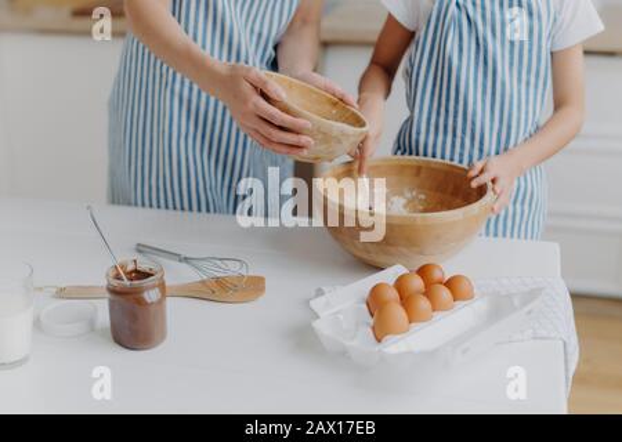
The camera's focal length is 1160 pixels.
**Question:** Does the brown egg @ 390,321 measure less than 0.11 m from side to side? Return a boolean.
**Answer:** True

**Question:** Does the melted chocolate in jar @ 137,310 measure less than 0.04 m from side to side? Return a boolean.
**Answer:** False

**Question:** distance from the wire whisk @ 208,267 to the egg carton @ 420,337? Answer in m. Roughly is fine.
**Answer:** 0.4 m

